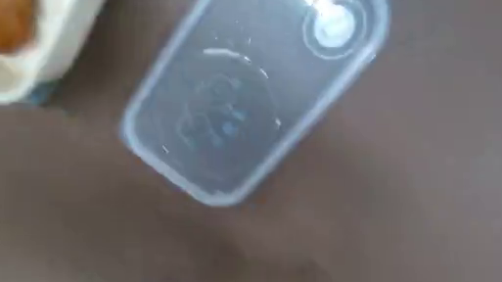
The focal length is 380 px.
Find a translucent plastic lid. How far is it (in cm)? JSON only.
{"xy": [283, 28], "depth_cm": 25.2}
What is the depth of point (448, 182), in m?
0.28
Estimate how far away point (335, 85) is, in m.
0.26
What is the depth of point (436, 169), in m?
0.28
